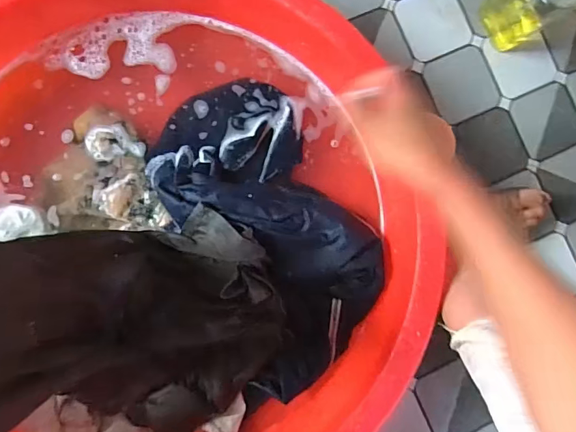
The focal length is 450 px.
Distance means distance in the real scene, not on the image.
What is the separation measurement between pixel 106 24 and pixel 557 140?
702mm

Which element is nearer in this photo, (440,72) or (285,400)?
(285,400)

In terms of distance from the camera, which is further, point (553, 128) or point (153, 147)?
point (553, 128)

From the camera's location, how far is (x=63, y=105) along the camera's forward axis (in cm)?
56.8

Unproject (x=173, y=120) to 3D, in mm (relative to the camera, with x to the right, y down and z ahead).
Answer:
(-150, -125, 584)

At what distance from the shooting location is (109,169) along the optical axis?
577mm

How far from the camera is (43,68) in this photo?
0.56m

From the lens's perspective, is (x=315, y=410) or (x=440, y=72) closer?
(x=315, y=410)

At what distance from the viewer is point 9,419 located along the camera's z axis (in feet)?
0.94

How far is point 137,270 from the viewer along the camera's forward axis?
526 mm

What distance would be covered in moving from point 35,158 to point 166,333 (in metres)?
0.27

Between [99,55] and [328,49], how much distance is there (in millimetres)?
294

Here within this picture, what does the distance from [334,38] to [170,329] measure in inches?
15.61

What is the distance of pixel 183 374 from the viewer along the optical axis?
567 mm

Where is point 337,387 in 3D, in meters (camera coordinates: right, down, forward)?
(0.062, 0.214, 0.578)

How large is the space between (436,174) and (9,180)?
506 millimetres

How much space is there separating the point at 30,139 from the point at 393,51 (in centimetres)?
52.8

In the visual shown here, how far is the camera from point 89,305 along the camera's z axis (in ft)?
1.51

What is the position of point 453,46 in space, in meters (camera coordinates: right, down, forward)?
(0.256, -0.262, 0.683)

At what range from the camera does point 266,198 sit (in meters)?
0.56

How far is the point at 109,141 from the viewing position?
569mm
